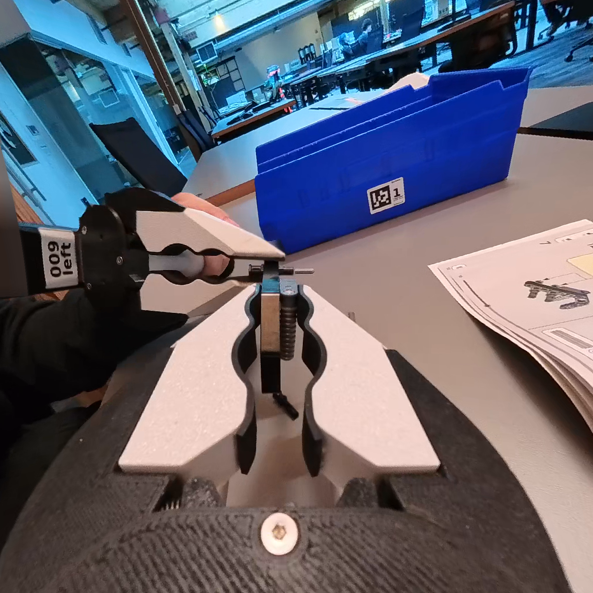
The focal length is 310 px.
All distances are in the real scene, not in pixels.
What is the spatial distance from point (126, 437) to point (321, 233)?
1.131 ft

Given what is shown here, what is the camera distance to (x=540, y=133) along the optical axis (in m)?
0.470

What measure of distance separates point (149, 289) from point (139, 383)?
0.450 feet

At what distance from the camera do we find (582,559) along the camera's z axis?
0.115 metres

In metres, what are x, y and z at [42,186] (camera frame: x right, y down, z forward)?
(-3.069, -1.308, 3.692)

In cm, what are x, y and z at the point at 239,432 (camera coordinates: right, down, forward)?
(-1.3, 3.1, 6.7)

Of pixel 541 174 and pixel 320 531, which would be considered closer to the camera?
pixel 320 531

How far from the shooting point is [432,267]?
0.288m

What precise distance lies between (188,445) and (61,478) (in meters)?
0.024

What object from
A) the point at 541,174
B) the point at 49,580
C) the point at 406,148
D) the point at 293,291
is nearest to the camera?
the point at 49,580

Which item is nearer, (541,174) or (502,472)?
(502,472)

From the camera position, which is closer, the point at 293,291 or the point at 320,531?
the point at 320,531

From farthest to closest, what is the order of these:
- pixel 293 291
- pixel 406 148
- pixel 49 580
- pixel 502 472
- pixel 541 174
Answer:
pixel 541 174 > pixel 406 148 > pixel 293 291 > pixel 502 472 > pixel 49 580

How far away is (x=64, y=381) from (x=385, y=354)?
1.197 feet

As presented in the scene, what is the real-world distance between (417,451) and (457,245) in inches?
10.99

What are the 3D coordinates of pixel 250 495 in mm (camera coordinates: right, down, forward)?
(-27, 112, 168)

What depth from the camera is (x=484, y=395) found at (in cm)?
17.7

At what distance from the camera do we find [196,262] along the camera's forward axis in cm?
23.0

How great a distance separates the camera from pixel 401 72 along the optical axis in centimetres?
341.3

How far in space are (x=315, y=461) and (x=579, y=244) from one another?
28.4cm

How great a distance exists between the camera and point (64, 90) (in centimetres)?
440.4

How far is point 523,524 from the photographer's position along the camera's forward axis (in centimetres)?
5.5

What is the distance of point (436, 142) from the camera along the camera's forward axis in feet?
1.118
